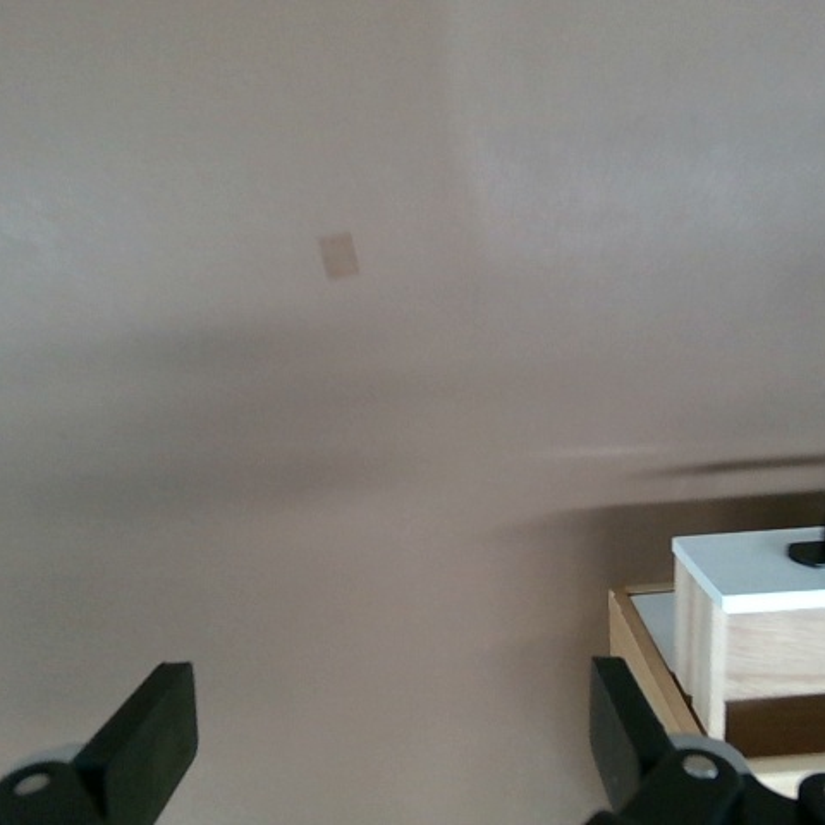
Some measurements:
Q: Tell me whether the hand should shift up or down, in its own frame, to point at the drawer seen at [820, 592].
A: Down.
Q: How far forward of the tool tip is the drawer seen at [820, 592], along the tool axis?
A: 166 mm.
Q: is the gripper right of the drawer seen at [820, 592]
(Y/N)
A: N.
